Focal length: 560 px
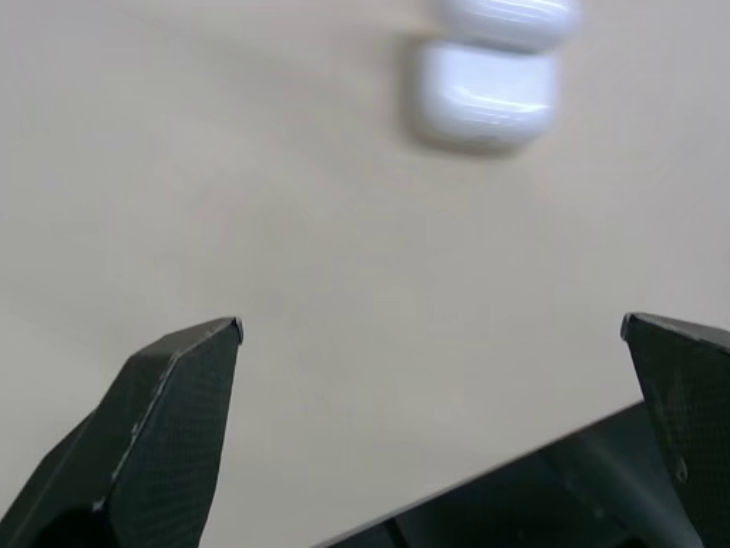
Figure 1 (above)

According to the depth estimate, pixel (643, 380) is 0.093 m from the camera.
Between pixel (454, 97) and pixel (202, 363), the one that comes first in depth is pixel (202, 363).
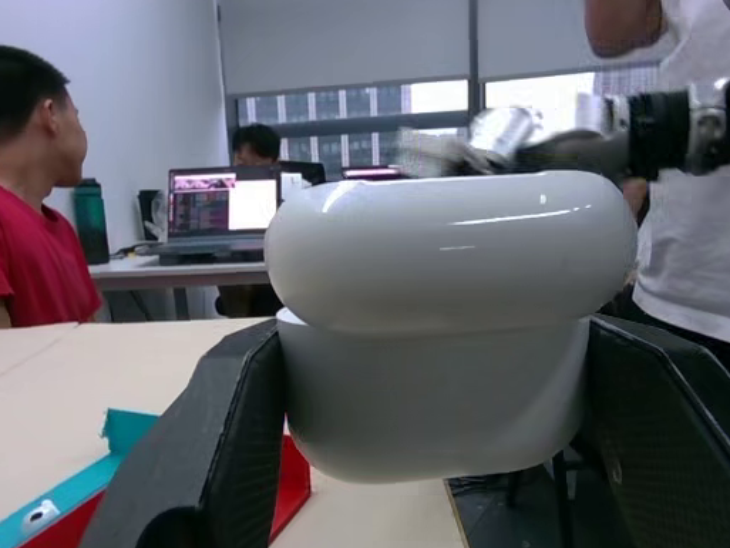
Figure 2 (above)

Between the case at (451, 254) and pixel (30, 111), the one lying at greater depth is pixel (30, 111).
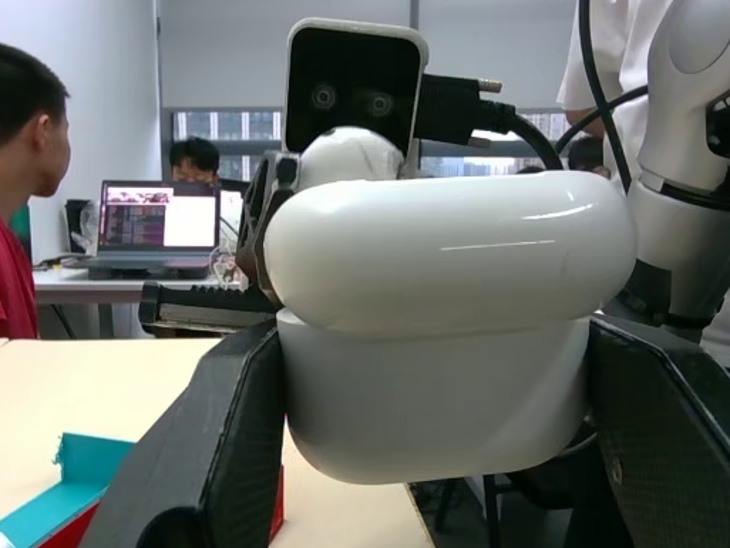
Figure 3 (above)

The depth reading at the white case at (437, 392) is 0.087 m.
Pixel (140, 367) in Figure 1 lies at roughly 0.073 m from the camera.
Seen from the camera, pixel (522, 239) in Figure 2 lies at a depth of 0.077 m.
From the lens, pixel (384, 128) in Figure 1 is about 0.177 m away.
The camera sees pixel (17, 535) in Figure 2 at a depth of 0.302 m.
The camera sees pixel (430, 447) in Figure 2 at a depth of 0.091 m.
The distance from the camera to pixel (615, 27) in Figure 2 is 0.689 m.
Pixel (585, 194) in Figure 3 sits 0.079 m from the camera.
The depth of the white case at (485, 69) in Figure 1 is 0.172 m.
